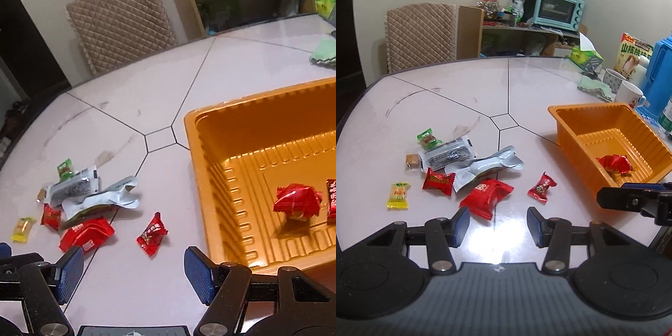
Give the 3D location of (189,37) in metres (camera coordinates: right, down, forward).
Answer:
(0.133, -0.722, 1.385)

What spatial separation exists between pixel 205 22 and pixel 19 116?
228.3 cm

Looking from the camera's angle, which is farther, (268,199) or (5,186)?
(5,186)

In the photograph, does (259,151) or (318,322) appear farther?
(259,151)

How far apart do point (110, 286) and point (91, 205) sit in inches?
4.09

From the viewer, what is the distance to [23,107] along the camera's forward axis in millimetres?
2795

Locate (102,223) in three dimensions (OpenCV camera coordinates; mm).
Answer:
(-78, 67, 314)

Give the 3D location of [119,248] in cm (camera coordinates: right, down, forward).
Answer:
(-5.4, 9.2, 29.6)

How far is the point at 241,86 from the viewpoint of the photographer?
0.454m

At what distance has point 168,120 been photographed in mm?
443

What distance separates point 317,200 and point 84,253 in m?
0.254

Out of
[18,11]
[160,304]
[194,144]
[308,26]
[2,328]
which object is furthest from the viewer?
[18,11]

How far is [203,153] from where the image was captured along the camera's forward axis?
0.883 ft

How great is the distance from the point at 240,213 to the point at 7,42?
330.6 cm

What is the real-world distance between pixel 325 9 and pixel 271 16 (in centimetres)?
89.1

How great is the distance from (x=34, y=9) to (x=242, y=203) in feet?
4.872

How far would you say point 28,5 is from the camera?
3.731 ft

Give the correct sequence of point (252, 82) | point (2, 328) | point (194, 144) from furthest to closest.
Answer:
point (252, 82) > point (194, 144) > point (2, 328)

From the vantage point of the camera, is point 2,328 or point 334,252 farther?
point 334,252

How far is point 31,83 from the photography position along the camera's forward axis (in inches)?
114.66

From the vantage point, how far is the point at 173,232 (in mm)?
293

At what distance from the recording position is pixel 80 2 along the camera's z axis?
1.033 meters

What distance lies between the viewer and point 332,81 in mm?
287
